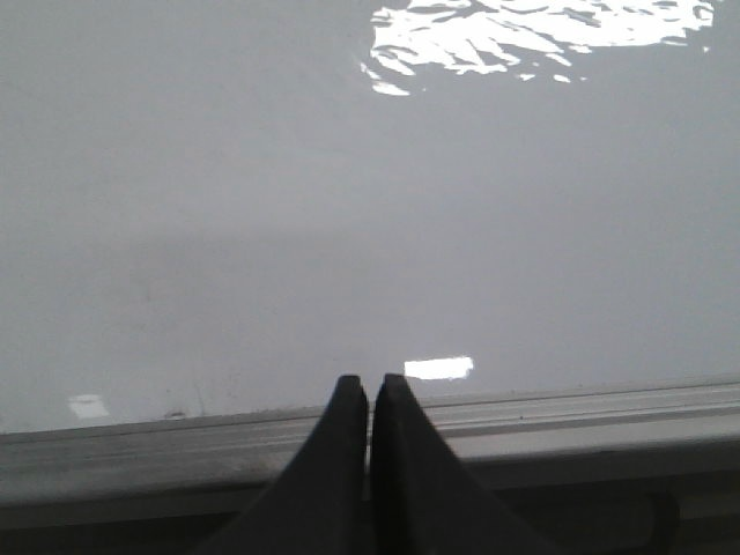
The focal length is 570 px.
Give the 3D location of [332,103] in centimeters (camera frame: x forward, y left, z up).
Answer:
(18.1, 1.2, 4.8)

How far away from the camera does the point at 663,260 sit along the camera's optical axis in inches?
7.01

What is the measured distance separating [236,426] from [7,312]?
78 mm

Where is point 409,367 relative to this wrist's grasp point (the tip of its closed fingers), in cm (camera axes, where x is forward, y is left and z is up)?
(5.7, -1.2, -0.1)

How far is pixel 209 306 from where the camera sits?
0.175 meters

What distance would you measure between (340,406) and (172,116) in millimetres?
123

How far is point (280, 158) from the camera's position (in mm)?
180

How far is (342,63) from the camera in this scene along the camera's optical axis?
18.4cm

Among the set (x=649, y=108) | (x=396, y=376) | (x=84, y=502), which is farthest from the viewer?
(x=649, y=108)

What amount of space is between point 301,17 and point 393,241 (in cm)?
7.8

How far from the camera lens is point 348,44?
0.186 m

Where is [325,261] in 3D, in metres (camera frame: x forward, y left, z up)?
(0.176, 0.014, -0.002)

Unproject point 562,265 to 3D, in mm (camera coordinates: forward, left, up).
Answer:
(176, -59, -3)

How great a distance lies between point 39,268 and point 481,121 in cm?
14.5

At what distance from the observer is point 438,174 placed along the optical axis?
17.9 cm

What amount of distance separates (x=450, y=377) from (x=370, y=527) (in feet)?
0.248

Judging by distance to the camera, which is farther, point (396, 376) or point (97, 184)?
point (97, 184)

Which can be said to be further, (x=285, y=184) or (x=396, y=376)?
(x=285, y=184)

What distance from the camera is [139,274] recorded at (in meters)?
0.177

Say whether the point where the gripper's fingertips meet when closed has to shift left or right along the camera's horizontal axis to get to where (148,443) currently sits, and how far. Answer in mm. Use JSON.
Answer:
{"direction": "left", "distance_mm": 66}

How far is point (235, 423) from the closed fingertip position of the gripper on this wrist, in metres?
0.072

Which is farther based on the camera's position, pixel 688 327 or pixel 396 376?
pixel 688 327

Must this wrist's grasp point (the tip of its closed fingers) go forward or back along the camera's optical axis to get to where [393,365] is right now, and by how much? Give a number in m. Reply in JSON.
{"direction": "forward", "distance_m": 0.057}

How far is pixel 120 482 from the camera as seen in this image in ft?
0.545

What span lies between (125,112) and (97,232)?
39mm

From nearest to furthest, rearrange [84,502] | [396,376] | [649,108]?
[396,376]
[84,502]
[649,108]

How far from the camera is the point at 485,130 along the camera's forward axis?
0.602ft
